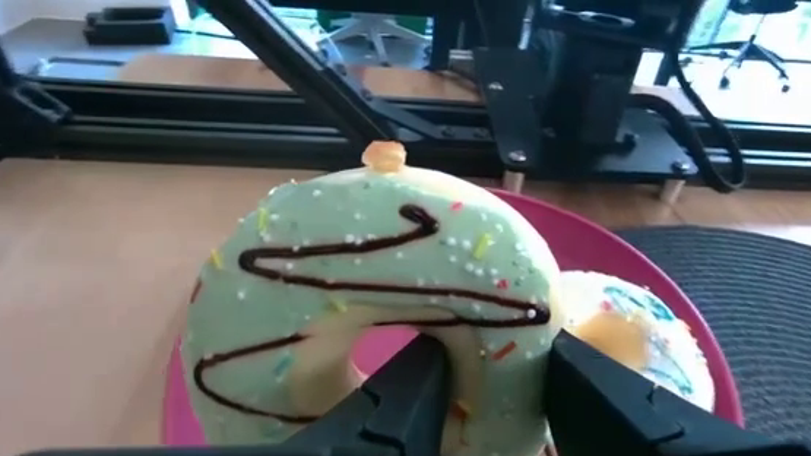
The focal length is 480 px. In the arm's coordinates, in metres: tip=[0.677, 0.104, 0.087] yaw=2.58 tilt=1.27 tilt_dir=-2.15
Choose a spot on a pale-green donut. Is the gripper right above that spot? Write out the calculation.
Pale-green donut: at (371, 314)
Where the gripper would land: (498, 345)
Error right in the picture ~ -0.028 m
Error up in the picture ~ -0.007 m (measured in the arm's xy plane; from this camera angle, the point appears above the landing spot)
Picture right, in the arm's axes = (cos(yaw), sin(yaw)) = (cos(2.58), sin(2.58)) = (-0.846, 0.533)
Picture up, in the arm's axes = (-sin(yaw), cos(yaw)) = (-0.533, -0.846)
Move = error right * picture right + error up * picture up = -0.028 * (-0.846, 0.533) + (-0.007) * (-0.533, -0.846) = (0.027, -0.009) m
Target = tip + move = (0.677, 0.104) + (0.027, -0.009) = (0.704, 0.095) m
Distance to move = sqrt(0.027**2 + (-0.009)**2) = 0.028 m
Lined up (within 0.02 m)? 0.028 >= 0.02, so no
